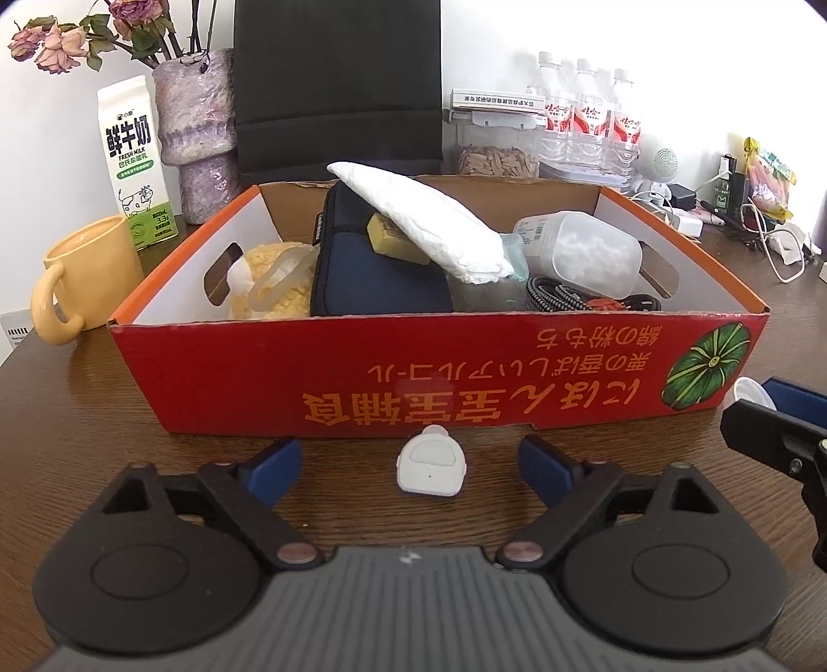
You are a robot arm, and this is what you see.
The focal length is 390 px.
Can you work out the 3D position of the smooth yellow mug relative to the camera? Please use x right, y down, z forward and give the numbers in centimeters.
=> (-27.5, -5.3, 23.6)
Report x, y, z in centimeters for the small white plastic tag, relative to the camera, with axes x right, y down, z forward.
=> (0.8, 5.0, 15.2)
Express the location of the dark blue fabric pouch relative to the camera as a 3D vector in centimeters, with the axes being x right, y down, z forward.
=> (-1.5, -2.9, 17.0)
